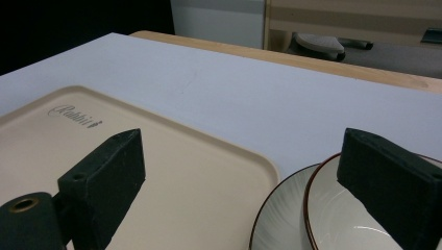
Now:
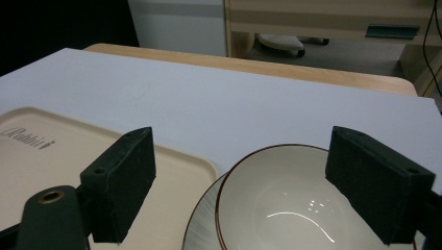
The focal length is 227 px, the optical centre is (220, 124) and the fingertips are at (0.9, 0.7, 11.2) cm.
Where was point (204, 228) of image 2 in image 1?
[271, 236]
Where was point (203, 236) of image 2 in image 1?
[270, 245]
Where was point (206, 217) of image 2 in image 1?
[272, 223]
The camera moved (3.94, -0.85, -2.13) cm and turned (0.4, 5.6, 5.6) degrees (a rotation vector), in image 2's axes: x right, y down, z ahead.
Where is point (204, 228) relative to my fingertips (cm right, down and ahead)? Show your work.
Match in image 1: (271, 236)
Lens distortion: small
Without the rotation = (271, 236) rotated by (-0.4, -5.6, -5.6) degrees = (259, 231)
Shift in x = 259 − 204 = 55 px
Pixels from centre = 259 − 220 = 39 px
Depth = (focal length × move right − pixels from centre × move ahead) / shift = (227 × 3.94 − 39 × (-2.13)) / 55 = (894.38 − (-83.07)) / 55 = 977.45 / 55 = 17.8 cm
Right of the camera = (x − centre x) × depth / focal length = (204 − 220) × 17.8 / 227 = -1.3 cm
Down from the camera = (y − centre y) × depth / focal length = (228 − 124) × 17.8 / 227 = 8.2 cm
Offset = (right, down, depth) − fingertips = (-1.3, 8.2, 17.8) − (0.9, 0.7, 11.2) = (-2.2, 7.5, 6.6) cm
Between the fingers? no
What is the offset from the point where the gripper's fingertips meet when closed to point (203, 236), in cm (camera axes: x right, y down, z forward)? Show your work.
Match in image 1: (270, 245)
Lens distortion: small
Without the rotation = (270, 245) rotated by (-0.4, -5.6, -5.6) degrees = (259, 240)
Shift in x = 259 − 203 = 56 px
Pixels from centre = 259 − 220 = 39 px
Depth = (focal length × move right − pixels from centre × move ahead) / shift = (227 × 3.94 − 39 × (-2.13)) / 56 = (894.38 − (-83.07)) / 56 = 977.45 / 56 = 17.5 cm
Right of the camera = (x − centre x) × depth / focal length = (203 − 220) × 17.5 / 227 = -1.3 cm
Down from the camera = (y − centre y) × depth / focal length = (236 − 124) × 17.5 / 227 = 8.6 cm
Offset = (right, down, depth) − fingertips = (-1.3, 8.6, 17.5) − (0.9, 0.7, 11.2) = (-2.2, 7.9, 6.3) cm
Between the fingers? no
